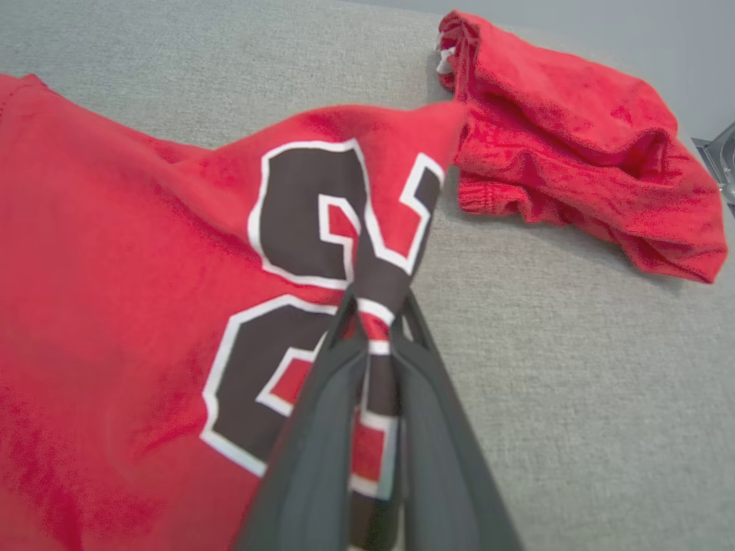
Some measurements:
the spot at pixel <589, 501> depth estimate:
140 mm
estimated depth of the spot at pixel <86, 411>:
127 mm
range to the spot at pixel <177, 358>:
136 mm
camera depth of the fabric near <122, 307>:
145 mm
front-most of the spot at pixel <202, 193>, the spot at pixel <417, 32>:
the spot at pixel <202, 193>
range to the spot at pixel <244, 122>:
198 mm
straight-line distance the spot at pixel <696, 38> to the fabric near <122, 307>:
830 mm
